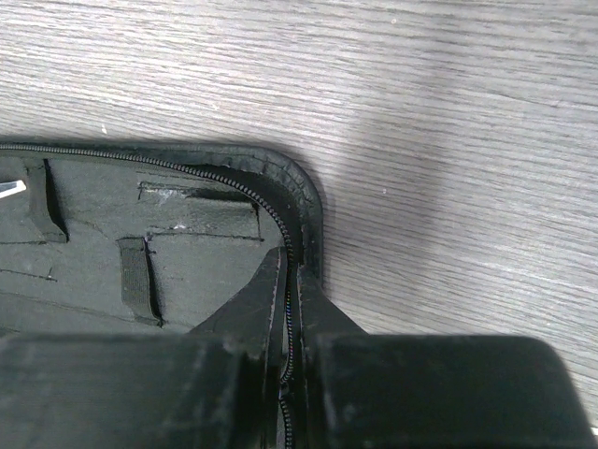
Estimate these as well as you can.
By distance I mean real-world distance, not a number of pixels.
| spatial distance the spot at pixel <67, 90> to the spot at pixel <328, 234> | 13 centimetres |
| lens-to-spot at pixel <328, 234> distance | 15 centimetres |
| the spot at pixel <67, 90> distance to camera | 17 centimetres |
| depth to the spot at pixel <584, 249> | 12 centimetres |
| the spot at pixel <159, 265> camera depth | 18 centimetres |
